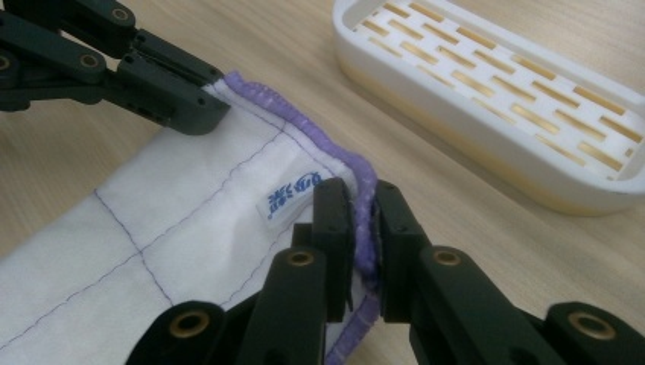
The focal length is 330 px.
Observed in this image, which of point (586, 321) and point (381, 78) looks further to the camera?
point (381, 78)

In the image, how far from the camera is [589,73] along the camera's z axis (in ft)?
0.500

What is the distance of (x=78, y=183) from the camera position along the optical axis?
0.168 m

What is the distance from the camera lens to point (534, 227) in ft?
0.456

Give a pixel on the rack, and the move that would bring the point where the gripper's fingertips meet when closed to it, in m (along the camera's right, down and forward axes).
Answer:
[487,98], offset (0.069, -0.048, 0.042)

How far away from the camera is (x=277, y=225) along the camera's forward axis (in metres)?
0.125

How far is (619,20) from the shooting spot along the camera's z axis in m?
0.184

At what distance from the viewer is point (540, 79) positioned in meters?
0.156

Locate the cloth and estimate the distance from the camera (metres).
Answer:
[175, 228], 0.139 metres

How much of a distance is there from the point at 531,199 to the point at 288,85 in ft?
0.435

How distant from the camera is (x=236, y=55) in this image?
0.197m

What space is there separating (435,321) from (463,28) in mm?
165

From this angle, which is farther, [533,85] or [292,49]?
[292,49]

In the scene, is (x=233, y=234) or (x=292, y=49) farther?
(x=292, y=49)

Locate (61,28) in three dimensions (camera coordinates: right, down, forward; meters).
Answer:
(-0.095, -0.057, 0.120)

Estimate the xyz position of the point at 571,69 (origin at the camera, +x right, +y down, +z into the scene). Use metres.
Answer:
(0.118, -0.054, 0.154)

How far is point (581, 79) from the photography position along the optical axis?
152 millimetres

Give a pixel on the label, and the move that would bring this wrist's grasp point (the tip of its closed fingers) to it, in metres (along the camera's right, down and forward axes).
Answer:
(295,196), offset (-0.018, -0.004, 0.007)

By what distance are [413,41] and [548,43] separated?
0.255 feet

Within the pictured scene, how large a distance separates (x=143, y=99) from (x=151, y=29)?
123 mm
